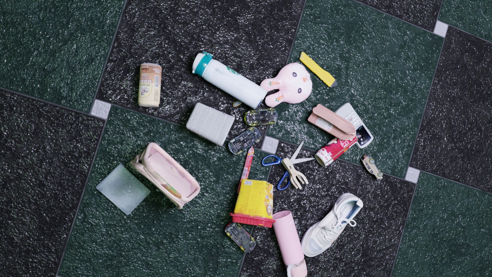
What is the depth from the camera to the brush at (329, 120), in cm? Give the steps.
Edge pixels: (312, 111), (355, 136)
True span parallel to the image plane: about 15.0 cm
Span in the image = sqrt((355 - 312)^2 + (136 - 111)^2) = 50 px
Focal length: about 350 px
Distance = focal length * true span / span in the image = 350 * 15.0 / 50 = 105.0 cm
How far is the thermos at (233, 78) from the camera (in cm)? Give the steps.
Edge pixels: (194, 59), (263, 99)
True span parallel to the image plane: about 22.8 cm
Span in the image = sqrt((263 - 194)^2 + (99 - 59)^2) = 80 px
Distance = focal length * true span / span in the image = 350 * 22.8 / 80 = 99.8 cm
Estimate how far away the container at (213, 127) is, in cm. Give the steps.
Edge pixels: (190, 114), (228, 132)
True span parallel to the image plane: about 11.9 cm
Span in the image = sqrt((228 - 190)^2 + (132 - 114)^2) = 42 px
Distance = focal length * true span / span in the image = 350 * 11.9 / 42 = 99.2 cm
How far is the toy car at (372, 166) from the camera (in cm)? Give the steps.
Edge pixels: (364, 154), (380, 179)
True span parallel to the image plane: about 9.4 cm
Span in the image = sqrt((380 - 364)^2 + (179 - 154)^2) = 30 px
Distance = focal length * true span / span in the image = 350 * 9.4 / 30 = 109.7 cm
